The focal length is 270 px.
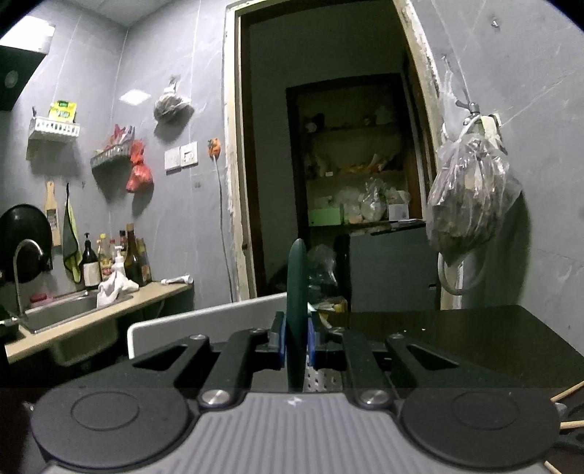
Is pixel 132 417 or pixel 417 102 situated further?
pixel 417 102

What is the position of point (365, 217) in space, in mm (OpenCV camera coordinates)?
(528, -281, 2021)

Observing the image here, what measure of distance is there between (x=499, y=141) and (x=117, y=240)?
60.19 inches

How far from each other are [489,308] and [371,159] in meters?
1.676

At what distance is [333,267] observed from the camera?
1.863 m

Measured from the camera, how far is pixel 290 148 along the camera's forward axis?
1.992 metres

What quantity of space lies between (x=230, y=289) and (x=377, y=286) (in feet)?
2.129

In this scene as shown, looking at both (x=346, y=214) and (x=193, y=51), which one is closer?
(x=193, y=51)

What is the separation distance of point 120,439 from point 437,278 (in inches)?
50.32

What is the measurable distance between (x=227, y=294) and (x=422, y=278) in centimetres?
84.3

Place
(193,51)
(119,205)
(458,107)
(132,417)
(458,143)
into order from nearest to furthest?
(132,417) < (458,143) < (458,107) < (193,51) < (119,205)

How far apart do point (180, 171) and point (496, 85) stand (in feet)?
3.628

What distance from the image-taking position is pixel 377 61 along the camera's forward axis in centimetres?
170.1

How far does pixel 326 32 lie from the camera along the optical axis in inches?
61.81

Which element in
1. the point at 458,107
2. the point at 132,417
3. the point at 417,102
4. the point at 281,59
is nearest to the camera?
the point at 132,417

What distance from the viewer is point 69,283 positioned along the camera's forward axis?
35.22 inches

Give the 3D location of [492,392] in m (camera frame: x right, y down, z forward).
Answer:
(0.048, 0.034, 0.047)

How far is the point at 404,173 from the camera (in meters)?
1.870

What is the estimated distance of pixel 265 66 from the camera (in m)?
1.913

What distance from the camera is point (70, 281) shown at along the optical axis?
35.43 inches

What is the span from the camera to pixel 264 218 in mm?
2109

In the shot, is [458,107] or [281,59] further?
[281,59]

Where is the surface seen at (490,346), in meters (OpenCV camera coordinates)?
(0.325, 0.156, 0.350)
